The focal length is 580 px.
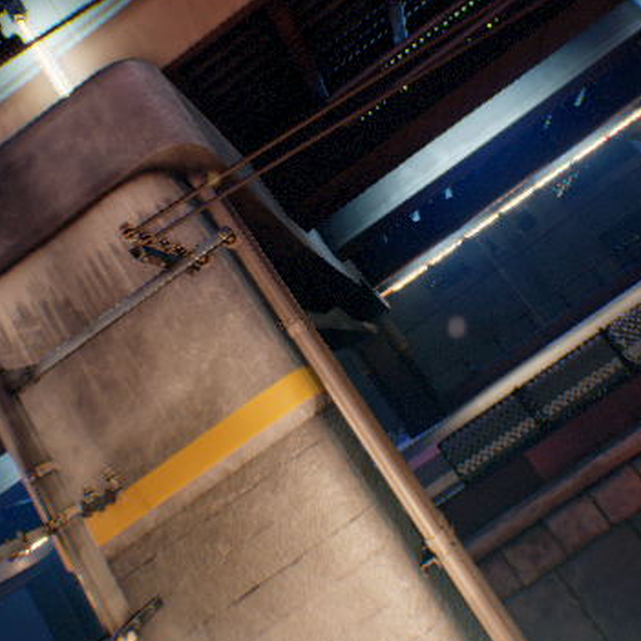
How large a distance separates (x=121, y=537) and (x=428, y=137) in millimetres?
9064

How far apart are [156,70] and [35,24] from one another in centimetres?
221

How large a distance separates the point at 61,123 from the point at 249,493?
4671mm

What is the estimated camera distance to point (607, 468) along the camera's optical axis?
45.7 feet

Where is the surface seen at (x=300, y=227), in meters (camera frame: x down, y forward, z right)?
(-1.97, 11.86, -0.42)

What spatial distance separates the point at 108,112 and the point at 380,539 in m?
5.46

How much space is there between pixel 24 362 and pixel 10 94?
3813mm

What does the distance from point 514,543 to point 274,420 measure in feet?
34.3

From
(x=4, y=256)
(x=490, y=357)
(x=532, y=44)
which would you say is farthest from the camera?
(x=490, y=357)

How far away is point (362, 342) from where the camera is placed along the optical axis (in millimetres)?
34106

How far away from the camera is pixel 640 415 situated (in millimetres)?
14152

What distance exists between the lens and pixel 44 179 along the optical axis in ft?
21.6

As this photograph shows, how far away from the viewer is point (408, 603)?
19.6 ft

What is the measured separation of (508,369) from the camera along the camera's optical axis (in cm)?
3577

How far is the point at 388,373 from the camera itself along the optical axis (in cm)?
3637

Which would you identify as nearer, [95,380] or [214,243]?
[214,243]

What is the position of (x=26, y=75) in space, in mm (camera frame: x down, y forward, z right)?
(-3372, 7612, -4041)

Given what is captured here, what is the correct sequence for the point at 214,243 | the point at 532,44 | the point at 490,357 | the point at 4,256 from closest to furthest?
the point at 214,243
the point at 4,256
the point at 532,44
the point at 490,357

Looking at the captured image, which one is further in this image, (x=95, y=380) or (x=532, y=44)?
(x=532, y=44)

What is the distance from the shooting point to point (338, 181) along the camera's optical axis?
10.7m

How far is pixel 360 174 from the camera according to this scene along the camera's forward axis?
439 inches

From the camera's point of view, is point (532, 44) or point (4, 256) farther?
point (532, 44)

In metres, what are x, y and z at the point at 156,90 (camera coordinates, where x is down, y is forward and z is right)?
(-2.75, 6.63, -1.96)
